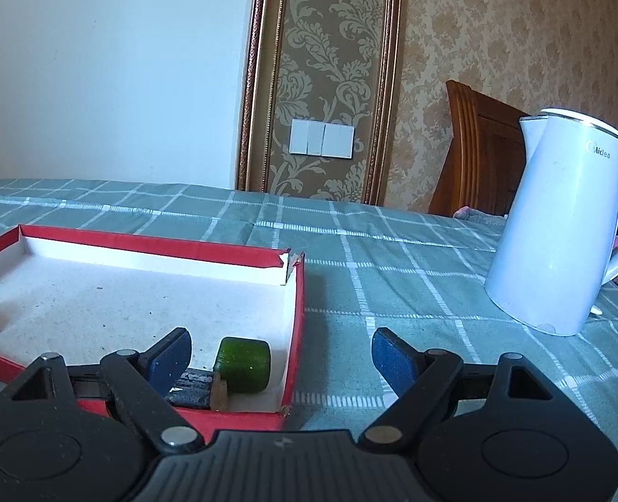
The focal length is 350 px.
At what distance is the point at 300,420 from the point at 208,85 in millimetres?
858

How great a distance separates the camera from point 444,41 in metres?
0.918

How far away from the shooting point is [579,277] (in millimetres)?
286

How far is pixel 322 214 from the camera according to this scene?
1.865ft

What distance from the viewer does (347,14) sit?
0.761 m

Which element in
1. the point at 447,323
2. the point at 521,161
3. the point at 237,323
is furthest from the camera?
the point at 521,161

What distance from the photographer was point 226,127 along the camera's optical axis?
2.852 feet

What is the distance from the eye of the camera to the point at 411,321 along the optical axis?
302 mm

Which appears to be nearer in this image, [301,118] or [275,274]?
[275,274]

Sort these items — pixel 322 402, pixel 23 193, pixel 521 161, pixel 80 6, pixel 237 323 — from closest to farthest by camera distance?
1. pixel 322 402
2. pixel 237 323
3. pixel 23 193
4. pixel 80 6
5. pixel 521 161

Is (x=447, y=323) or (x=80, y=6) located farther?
(x=80, y=6)

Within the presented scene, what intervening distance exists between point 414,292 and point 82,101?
0.903 meters

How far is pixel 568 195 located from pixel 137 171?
0.927 meters

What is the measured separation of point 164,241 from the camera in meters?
0.313

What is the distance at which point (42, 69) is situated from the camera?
632mm

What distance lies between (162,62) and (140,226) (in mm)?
575

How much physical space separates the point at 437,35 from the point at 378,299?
3.250ft

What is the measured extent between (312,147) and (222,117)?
0.254 metres

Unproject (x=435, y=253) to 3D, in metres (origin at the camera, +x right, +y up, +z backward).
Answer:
(0.181, -0.004, -0.478)

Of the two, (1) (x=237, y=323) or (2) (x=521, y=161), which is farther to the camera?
(2) (x=521, y=161)

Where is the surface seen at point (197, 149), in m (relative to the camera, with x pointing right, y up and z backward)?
(-0.295, 0.271, -0.867)

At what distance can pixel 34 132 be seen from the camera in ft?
2.264

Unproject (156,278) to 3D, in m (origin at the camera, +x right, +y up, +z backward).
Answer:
(-0.142, -0.026, -0.303)
